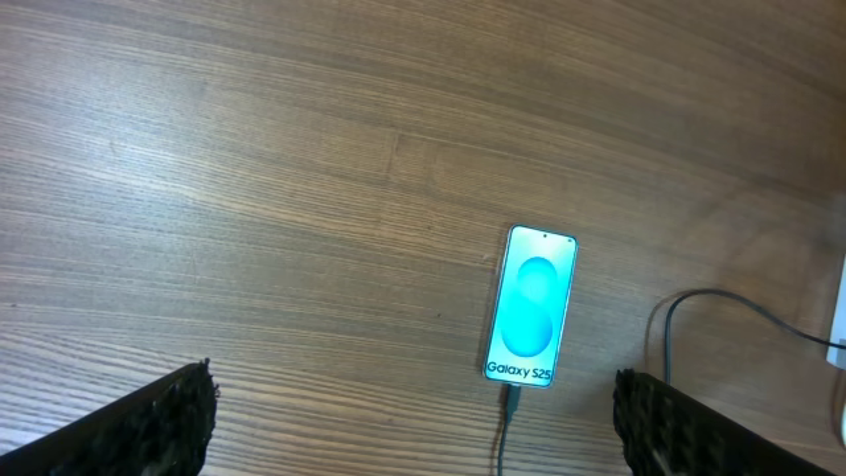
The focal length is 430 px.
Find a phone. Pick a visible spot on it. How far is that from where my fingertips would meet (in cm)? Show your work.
Where the fingertips would meet: at (419, 391), depth ≈ 9.5 cm
Phone: at (538, 259), depth ≈ 40.2 cm
Forward = object depth − fingertip depth = 40.2 − 9.5 = 30.7 cm
Right of the fingertips ≈ 10.9 cm
Down from the fingertips ≈ -1.5 cm
Straight-line distance = √(forward² + right² + down²) = √(30.7² + 10.9² + (-1.5)²) = 32.6 cm
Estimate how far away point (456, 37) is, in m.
0.396
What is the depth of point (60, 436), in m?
0.061
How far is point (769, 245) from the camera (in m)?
0.467
